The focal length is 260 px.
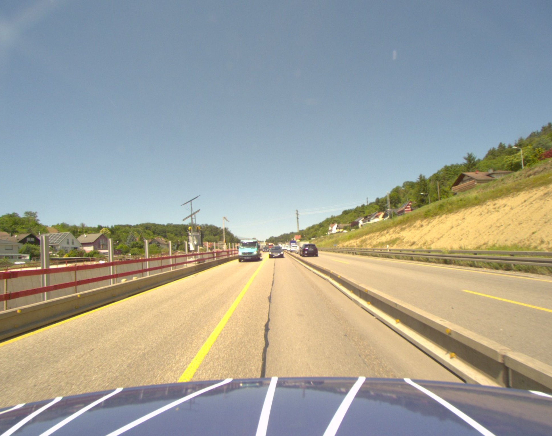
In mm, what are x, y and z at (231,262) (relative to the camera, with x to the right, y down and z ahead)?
(-4702, 4700, 26619)

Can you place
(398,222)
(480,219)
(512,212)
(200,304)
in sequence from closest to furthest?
(200,304), (512,212), (480,219), (398,222)

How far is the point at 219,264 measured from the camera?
2231 centimetres

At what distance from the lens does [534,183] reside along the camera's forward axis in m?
22.2

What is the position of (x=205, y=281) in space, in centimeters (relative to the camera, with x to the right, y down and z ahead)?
(-357, 319, 1263)

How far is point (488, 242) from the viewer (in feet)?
60.0

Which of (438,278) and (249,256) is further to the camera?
(249,256)

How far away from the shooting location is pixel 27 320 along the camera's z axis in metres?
4.93

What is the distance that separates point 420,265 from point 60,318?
58.9 feet

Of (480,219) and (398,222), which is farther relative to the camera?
(398,222)

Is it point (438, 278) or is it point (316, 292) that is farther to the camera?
point (438, 278)

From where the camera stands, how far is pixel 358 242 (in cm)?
4865

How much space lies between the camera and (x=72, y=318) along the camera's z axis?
5984 mm

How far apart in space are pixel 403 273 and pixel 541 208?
12.9 m

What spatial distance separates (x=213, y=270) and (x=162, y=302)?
10267mm

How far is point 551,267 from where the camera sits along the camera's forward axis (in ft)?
30.1

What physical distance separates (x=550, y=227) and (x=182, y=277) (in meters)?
21.2

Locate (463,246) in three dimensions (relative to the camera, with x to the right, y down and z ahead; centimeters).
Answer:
(1454, 229, 2006)

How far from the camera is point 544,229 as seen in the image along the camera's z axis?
15534mm

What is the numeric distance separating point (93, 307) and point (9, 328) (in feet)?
7.37

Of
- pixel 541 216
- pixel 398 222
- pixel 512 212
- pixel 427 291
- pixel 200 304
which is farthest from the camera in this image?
pixel 398 222

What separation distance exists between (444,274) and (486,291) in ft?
14.9

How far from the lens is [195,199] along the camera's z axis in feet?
79.2
